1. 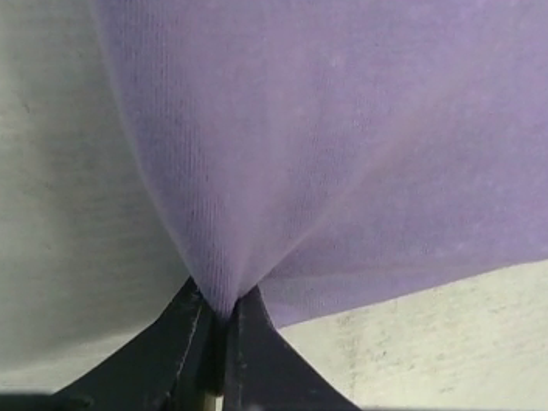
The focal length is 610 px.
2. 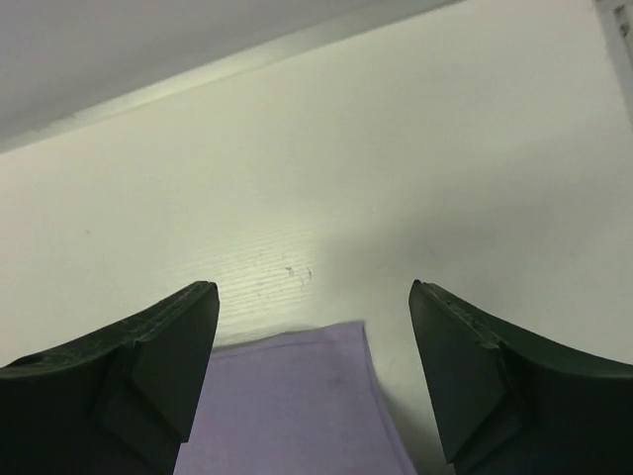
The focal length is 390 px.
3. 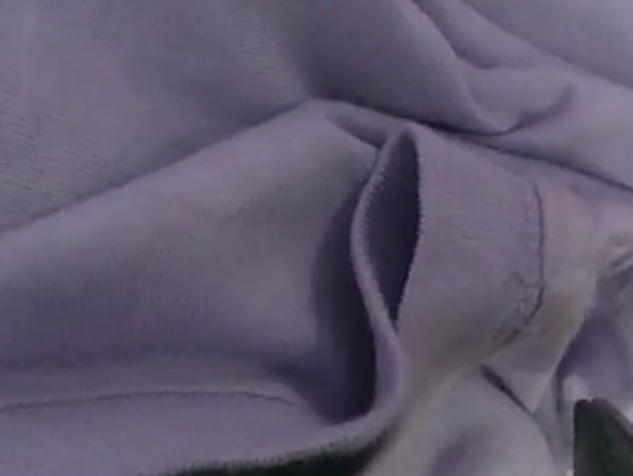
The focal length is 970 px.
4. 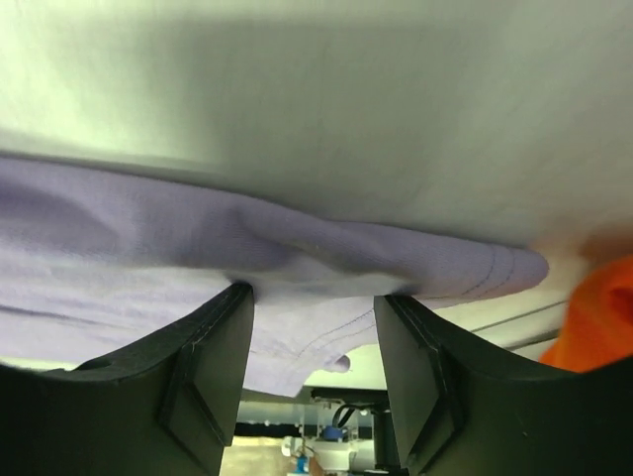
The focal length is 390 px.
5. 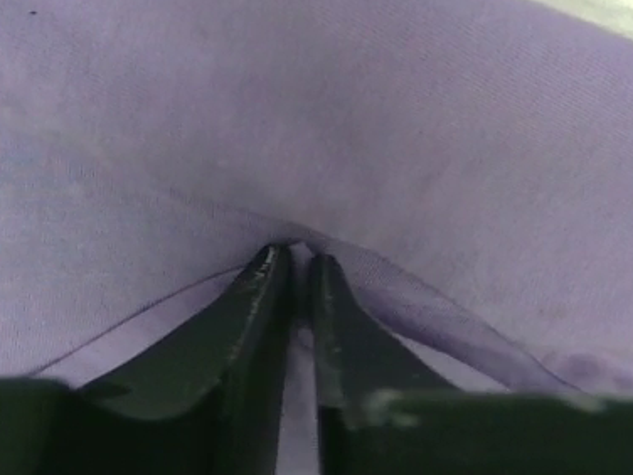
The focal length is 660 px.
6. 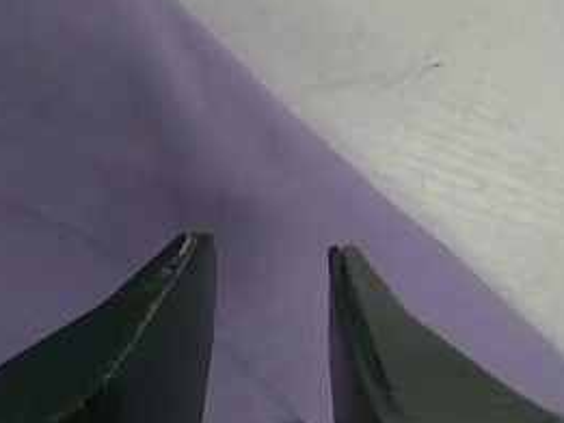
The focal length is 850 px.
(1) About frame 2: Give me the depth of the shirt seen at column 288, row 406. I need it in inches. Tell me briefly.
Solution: I'd estimate 12.3 in.
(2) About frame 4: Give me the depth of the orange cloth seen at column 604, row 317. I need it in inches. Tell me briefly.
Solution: About 4.2 in from the camera.
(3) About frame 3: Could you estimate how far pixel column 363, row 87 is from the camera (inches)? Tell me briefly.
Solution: Depth: 5.4 in.
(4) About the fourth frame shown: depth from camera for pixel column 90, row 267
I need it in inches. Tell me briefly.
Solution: 5.0 in, roughly.
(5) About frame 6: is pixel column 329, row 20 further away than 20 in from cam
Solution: No.
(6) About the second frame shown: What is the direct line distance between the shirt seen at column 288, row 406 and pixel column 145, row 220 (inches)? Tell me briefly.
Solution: I'd say 7.7 in.
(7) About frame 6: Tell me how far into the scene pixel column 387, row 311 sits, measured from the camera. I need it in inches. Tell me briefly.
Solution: 4.2 in from the camera.
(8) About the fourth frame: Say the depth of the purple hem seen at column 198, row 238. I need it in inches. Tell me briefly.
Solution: It's 4.3 in away.
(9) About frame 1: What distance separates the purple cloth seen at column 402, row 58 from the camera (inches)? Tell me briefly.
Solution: 5.3 in, roughly.
